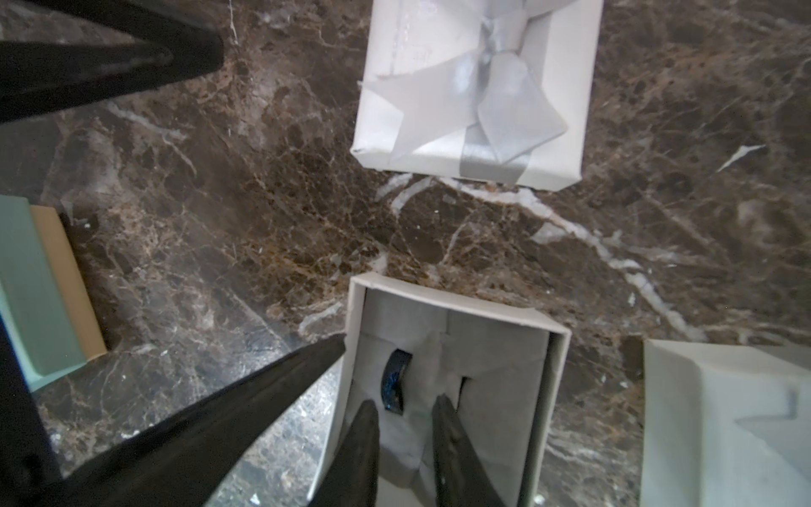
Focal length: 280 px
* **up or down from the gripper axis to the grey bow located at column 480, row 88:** up
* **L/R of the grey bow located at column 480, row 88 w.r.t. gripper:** right
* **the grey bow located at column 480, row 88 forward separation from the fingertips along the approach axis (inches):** 1.3
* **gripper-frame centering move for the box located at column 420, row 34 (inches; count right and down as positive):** 0.2, -4.1
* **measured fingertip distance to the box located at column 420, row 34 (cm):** 11.4
